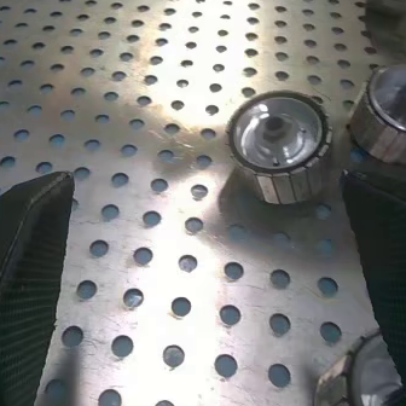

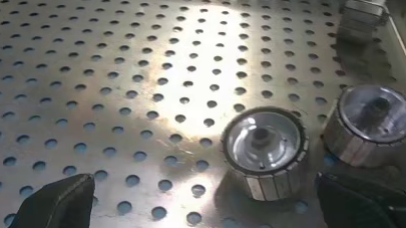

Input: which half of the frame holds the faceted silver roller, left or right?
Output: Right
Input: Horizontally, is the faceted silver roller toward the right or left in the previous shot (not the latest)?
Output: Right
